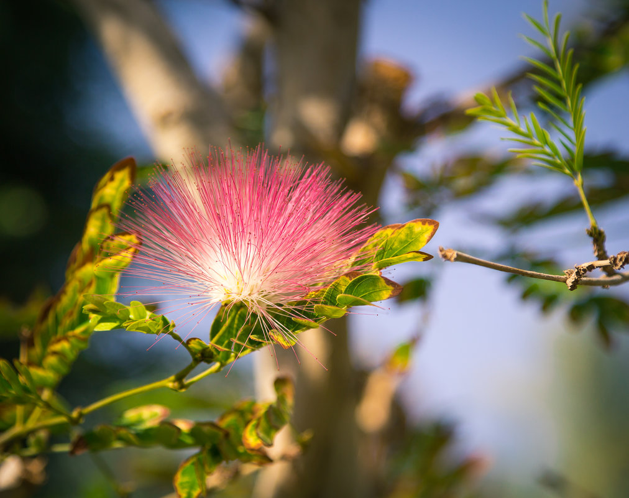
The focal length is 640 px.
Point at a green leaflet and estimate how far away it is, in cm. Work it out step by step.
Pixel: (398, 244)
Edges: (355, 261), (438, 226)
Apparent size = sqrt((438 - 355)^2 + (261 - 226)^2) = 90 px
Real size: about 2.0 cm
Distance = focal length * real size / apparent size = 640 * 2.0 / 90 = 14.2 cm
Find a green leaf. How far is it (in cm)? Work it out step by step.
Pixel: (407, 238)
Edges: (375, 258), (437, 222)
Apparent size = sqrt((437 - 375)^2 + (258 - 222)^2) = 72 px
Real size: about 1.6 cm
Distance = focal length * real size / apparent size = 640 * 1.6 / 72 = 14.2 cm
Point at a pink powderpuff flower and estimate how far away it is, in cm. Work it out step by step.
Pixel: (245, 234)
Edges: (122, 229), (376, 227)
Apparent size = sqrt((376 - 122)^2 + (229 - 227)^2) = 254 px
Real size: about 6.1 cm
Distance = focal length * real size / apparent size = 640 * 6.1 / 254 = 15.4 cm
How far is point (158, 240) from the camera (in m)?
0.16
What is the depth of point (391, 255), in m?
0.14
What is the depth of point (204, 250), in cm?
15.8
